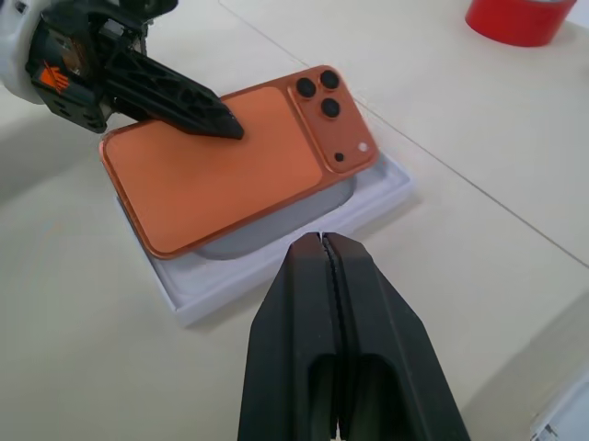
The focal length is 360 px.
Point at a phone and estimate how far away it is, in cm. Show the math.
Pixel: (301, 112)
Edge pixels: (122, 204), (352, 98)
Span in pixels = √((352 − 122)² + (204 − 98)²) = 253 px
Physical span ≈ 15.4 cm
Distance from the camera = focal length × physical span / span in pixels = 360 × 15.4 / 253 = 21.9 cm
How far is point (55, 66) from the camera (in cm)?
17.2
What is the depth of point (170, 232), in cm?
18.6
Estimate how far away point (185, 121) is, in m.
0.187
